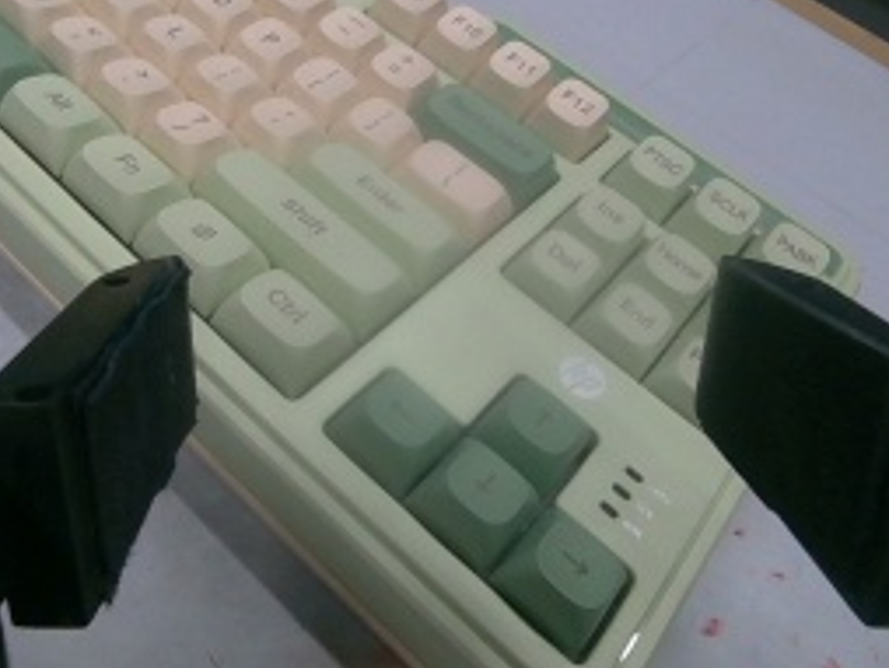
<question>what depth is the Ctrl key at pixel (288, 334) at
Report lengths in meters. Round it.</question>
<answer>Roughly 0.14 m</answer>
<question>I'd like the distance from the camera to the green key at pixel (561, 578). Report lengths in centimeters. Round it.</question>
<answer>Roughly 12 cm</answer>
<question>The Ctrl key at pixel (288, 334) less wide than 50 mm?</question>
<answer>Yes</answer>
